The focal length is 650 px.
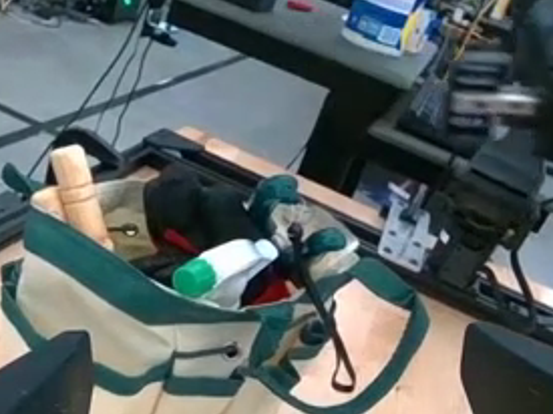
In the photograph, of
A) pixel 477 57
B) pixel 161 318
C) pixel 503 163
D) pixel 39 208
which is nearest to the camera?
pixel 161 318

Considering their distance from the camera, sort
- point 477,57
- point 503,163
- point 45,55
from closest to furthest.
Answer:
point 477,57, point 503,163, point 45,55

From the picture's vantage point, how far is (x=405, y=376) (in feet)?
1.814

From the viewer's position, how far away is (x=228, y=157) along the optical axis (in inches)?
32.58

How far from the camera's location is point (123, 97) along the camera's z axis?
11.051 feet

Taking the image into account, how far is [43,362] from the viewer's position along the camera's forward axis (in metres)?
0.087

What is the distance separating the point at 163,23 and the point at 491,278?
27.53 inches

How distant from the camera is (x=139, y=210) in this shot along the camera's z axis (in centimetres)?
36.4

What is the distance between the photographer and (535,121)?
398 mm

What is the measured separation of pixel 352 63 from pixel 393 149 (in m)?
0.143

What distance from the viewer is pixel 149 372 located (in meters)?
0.279

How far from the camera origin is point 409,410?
0.513 m

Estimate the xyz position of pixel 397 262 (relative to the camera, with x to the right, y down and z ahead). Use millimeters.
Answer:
(126, 60, 708)

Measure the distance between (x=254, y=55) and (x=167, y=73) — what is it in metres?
2.980

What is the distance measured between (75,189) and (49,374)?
0.241 m

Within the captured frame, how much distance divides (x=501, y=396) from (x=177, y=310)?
0.637 feet

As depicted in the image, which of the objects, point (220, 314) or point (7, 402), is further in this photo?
point (220, 314)

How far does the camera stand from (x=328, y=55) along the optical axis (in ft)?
3.311

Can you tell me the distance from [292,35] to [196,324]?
0.822 metres

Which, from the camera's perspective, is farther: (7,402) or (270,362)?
(270,362)

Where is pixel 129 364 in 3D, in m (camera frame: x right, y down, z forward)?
(-0.065, 0.069, 0.278)

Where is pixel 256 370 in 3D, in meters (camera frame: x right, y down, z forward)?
(-0.010, 0.080, 0.314)

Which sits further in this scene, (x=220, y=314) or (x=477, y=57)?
(x=477, y=57)
